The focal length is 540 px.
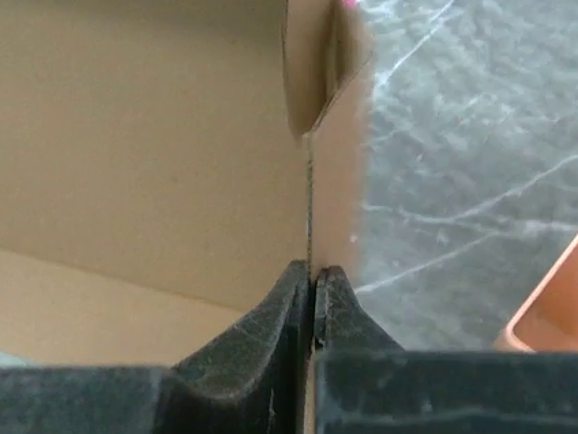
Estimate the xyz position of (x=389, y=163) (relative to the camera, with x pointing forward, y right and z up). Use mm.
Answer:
(352, 67, 36)

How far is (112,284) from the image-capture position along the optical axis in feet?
1.042

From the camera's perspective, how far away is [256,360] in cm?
8.3

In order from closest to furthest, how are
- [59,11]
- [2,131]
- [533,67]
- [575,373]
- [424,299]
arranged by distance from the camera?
[575,373] < [59,11] < [2,131] < [424,299] < [533,67]

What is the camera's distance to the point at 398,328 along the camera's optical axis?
0.297 m

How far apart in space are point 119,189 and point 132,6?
3.70 inches

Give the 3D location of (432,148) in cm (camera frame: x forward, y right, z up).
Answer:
(35.5, 9.7, 4.7)

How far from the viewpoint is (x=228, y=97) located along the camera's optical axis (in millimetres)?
228

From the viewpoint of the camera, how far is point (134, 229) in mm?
290

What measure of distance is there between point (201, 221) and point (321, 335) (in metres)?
0.186

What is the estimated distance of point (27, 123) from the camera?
27.0cm

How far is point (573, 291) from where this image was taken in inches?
9.85

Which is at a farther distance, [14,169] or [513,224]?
[513,224]

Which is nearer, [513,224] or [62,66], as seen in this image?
[62,66]

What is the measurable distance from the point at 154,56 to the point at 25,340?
185 mm

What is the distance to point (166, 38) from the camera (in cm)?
22.1

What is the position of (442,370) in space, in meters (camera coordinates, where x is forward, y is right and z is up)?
(0.033, 0.010, -0.010)

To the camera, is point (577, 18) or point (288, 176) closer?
point (288, 176)

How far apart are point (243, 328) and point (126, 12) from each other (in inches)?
6.65

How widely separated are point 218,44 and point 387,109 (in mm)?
188

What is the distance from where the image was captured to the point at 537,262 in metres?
0.307

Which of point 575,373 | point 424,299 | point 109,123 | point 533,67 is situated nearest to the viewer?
point 575,373

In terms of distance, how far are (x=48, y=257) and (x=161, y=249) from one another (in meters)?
0.080
